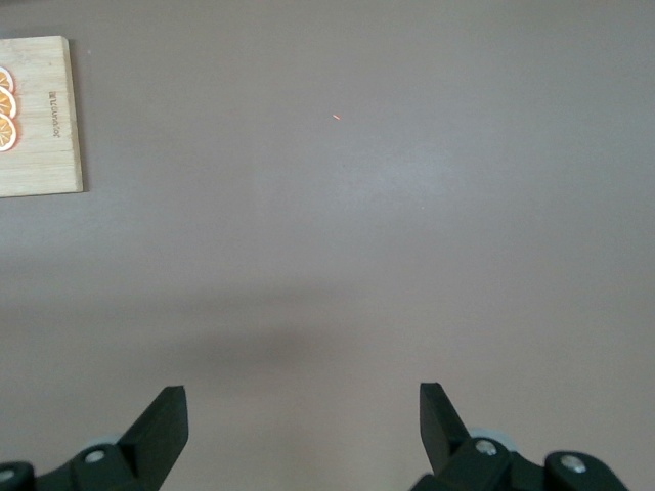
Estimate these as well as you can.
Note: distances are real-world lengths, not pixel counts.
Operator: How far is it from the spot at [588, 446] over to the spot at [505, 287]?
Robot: 11.9 inches.
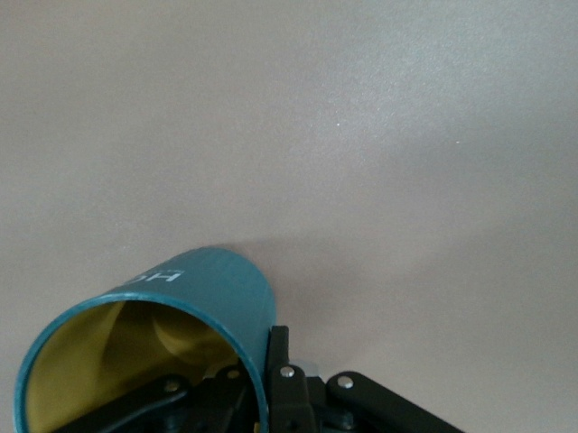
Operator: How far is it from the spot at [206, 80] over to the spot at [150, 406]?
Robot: 6.6 inches.
